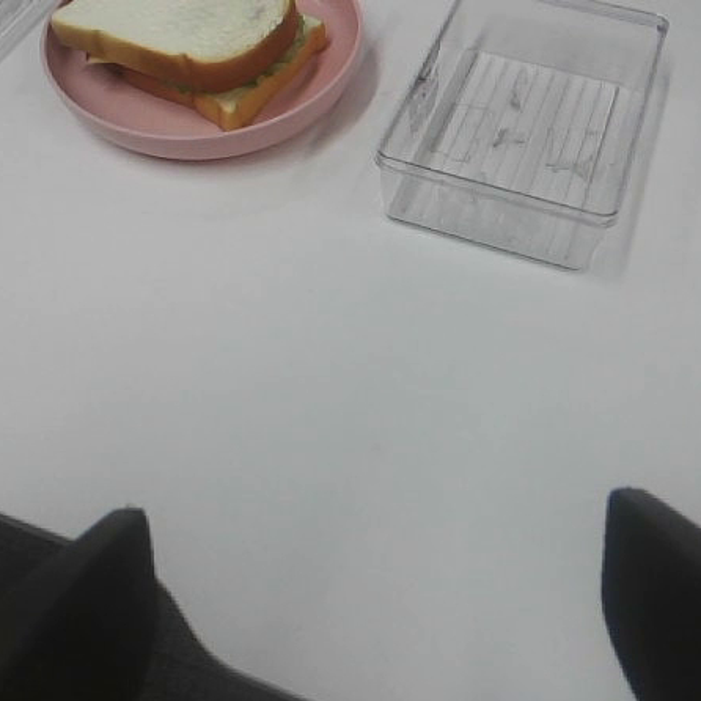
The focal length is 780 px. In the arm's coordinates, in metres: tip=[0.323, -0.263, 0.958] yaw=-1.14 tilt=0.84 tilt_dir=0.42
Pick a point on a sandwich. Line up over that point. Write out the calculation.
Sandwich: pixel (212, 55)
Spot straight below the gripper: (351, 681)
Gap right in the image ≈ -0.081 m
Gap up in the image ≈ 0.337 m
Image right, in the arm's axes = (cos(yaw), sin(yaw)) = (cos(-1.14), sin(-1.14)) = (0.418, -0.909)
Image up, in the arm's axes = (-sin(yaw), cos(yaw)) = (0.909, 0.418)
Move = gap right · image right + gap up · image up = -0.081 · (0.418, -0.909) + 0.337 · (0.909, 0.418) = (0.272, 0.214) m
Goal = tip + move = (0.323, -0.263) + (0.272, 0.214) = (0.595, -0.049) m
Distance to move = √(0.272² + 0.214²) = 0.346 m
Lined up before the move (within 0.02 m)? 0.346 ≥ 0.02, so no
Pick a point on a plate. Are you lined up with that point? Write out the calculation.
Plate: pixel (132, 118)
Spot straight below the gripper: (351, 681)
Gap right in the image ≈ -0.137 m
Gap up in the image ≈ 0.330 m
Image right, in the arm's axes = (cos(yaw), sin(yaw)) = (cos(-1.14), sin(-1.14)) = (0.418, -0.909)
Image up, in the arm's axes = (-sin(yaw), cos(yaw)) = (0.909, 0.418)
Move = gap right · image right + gap up · image up = -0.137 · (0.418, -0.909) + 0.330 · (0.909, 0.418) = (0.243, 0.262) m
Goal = tip + move = (0.323, -0.263) + (0.243, 0.262) = (0.566, -0.001) m
Distance to move = √(0.243² + 0.262²) = 0.357 m
Lined up (within 0.02 m)? 0.357 ≥ 0.02, so no
